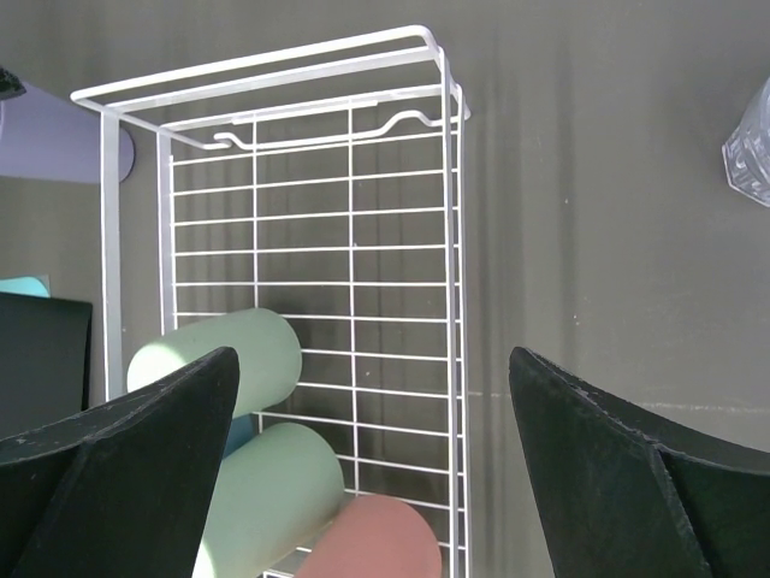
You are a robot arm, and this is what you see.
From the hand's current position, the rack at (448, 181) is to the right.
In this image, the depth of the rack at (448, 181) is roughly 0.264 meters.
